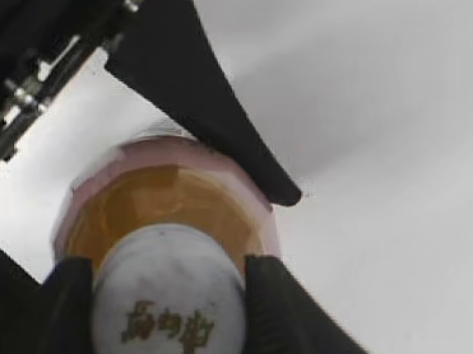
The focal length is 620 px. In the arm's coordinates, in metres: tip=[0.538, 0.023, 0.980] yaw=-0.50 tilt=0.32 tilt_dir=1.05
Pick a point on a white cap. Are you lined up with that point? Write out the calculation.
White cap: pixel (167, 327)
Where the gripper would land: (170, 305)
Offset right in the image ≈ 0.000 m
Offset up in the image ≈ 0.001 m
Image right, in the arm's axes = (cos(yaw), sin(yaw)) = (cos(-0.50), sin(-0.50)) = (0.878, -0.479)
Image up, in the arm's axes = (-sin(yaw), cos(yaw)) = (0.479, 0.878)
Move = offset right × image right + offset up × image up = 0.000 × (0.878, -0.479) + 0.001 × (0.479, 0.878) = (0.000, 0.001) m
Goal = tip + move = (0.538, 0.023) + (0.000, 0.001) = (0.538, 0.024) m
Distance to move = √(0.000² + 0.001²) = 0.001 m
Lined up (within 0.02 m)? 0.001 < 0.02, so yes
